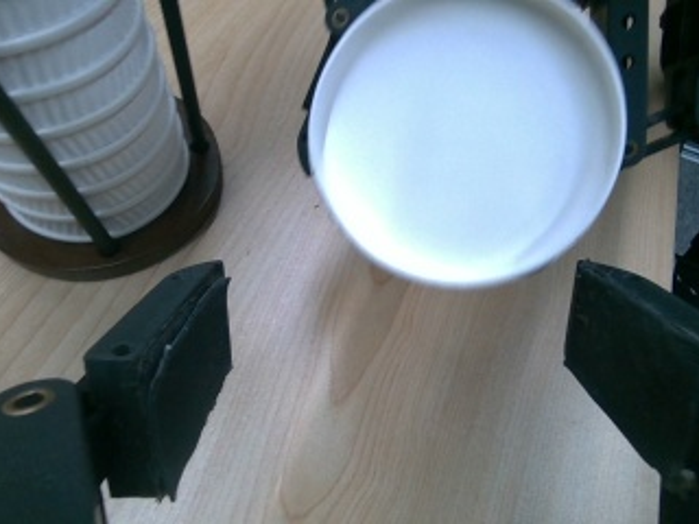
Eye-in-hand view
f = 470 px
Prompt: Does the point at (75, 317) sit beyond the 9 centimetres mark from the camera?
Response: Yes.

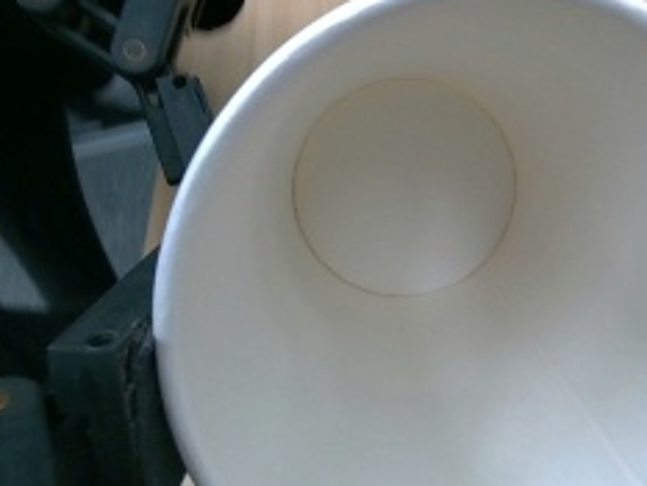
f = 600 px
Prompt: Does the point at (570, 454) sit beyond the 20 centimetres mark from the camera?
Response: No.

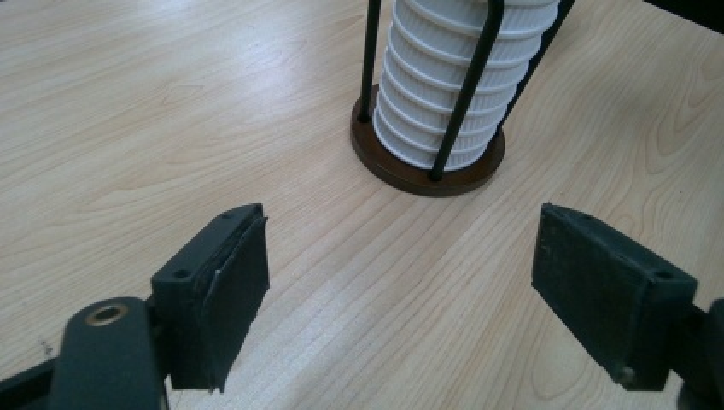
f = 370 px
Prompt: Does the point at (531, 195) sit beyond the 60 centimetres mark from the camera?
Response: No.

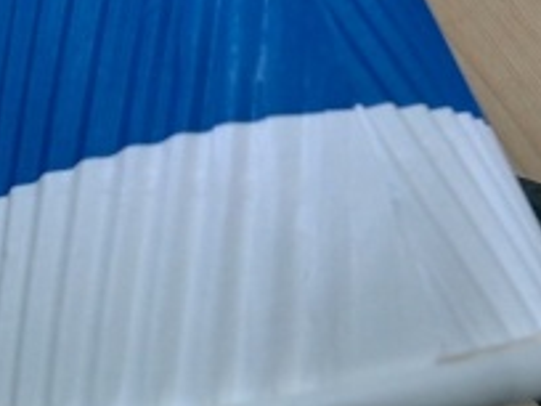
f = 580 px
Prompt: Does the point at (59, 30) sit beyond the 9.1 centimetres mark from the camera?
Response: No.

